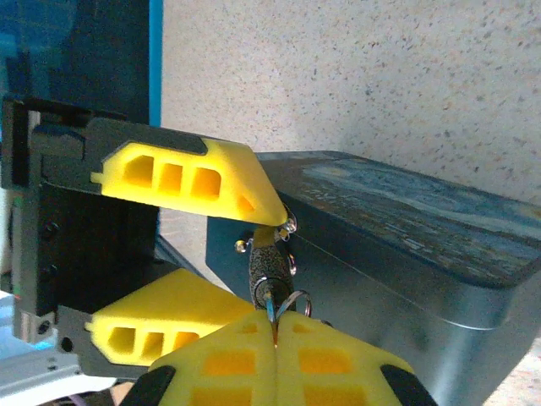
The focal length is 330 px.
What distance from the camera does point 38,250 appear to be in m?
0.12

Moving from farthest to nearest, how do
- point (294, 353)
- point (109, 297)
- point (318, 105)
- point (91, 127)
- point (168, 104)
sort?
point (168, 104), point (318, 105), point (109, 297), point (91, 127), point (294, 353)

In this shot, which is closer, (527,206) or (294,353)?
(294,353)

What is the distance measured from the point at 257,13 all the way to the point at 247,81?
0.07m

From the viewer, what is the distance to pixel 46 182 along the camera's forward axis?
11.2 centimetres

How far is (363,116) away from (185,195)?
0.641ft

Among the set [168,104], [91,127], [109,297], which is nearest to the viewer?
[91,127]

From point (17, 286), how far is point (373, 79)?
252mm

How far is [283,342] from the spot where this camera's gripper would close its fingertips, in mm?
21

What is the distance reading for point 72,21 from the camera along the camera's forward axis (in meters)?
0.58

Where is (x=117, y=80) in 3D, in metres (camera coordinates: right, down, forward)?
(-0.305, -0.247, 0.647)

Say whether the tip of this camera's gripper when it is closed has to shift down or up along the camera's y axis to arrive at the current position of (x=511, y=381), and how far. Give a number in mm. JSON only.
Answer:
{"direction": "down", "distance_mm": 70}

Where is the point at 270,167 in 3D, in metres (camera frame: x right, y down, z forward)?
(0.000, -0.023, 0.194)

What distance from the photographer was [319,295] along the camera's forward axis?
0.451 feet

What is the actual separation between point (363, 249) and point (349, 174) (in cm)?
9.2

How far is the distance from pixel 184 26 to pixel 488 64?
17.84 inches

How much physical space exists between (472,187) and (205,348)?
0.646 feet

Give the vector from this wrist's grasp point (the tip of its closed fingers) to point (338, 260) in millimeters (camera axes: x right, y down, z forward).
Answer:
(24, -14, 33)

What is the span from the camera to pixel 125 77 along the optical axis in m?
0.65

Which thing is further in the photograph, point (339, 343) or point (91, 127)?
point (91, 127)

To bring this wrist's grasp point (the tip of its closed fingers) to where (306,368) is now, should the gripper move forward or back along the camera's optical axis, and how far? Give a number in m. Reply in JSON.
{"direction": "back", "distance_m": 0.021}

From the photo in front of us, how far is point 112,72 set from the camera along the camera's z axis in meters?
0.64

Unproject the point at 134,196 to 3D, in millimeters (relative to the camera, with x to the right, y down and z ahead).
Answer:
(-46, -3, 110)

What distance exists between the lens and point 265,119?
36.5cm

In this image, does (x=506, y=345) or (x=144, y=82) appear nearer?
(x=506, y=345)

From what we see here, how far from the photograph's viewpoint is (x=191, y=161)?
109 millimetres

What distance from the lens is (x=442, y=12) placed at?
0.21 metres
